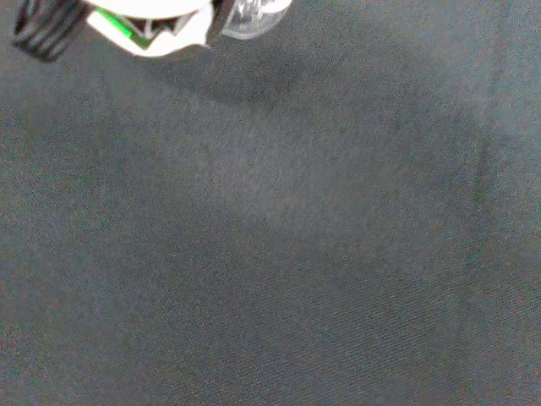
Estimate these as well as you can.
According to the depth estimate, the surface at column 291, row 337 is 0.151 m from the camera.
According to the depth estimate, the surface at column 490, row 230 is 0.178 m from the camera.
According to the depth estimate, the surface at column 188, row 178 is 0.161 m from the camera.
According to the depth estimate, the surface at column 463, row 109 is 0.194 m from the camera.
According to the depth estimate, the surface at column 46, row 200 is 0.149 m from the camera.
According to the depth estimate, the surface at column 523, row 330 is 0.167 m from the camera.
